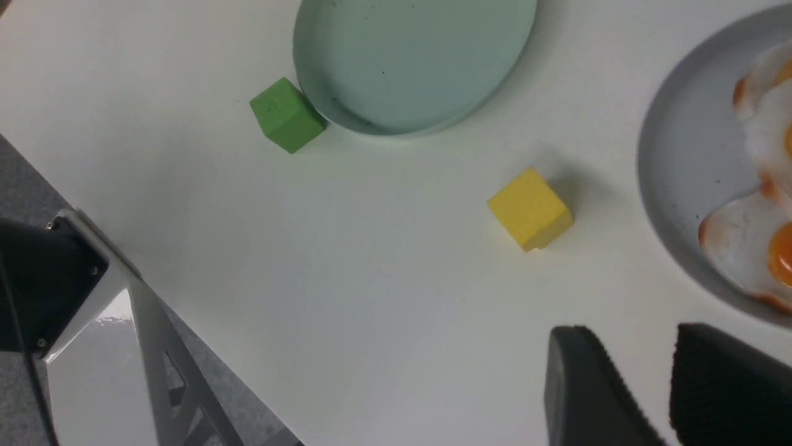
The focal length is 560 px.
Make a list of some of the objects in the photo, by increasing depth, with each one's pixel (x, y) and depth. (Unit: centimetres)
1. fried egg: [748, 240], 30.3 cm
2. fried egg: [772, 67], 31.7 cm
3. yellow cube: [528, 208], 32.4 cm
4. gray plate: [692, 160], 32.8 cm
5. green cube: [284, 115], 40.4 cm
6. light green plate: [369, 67], 42.8 cm

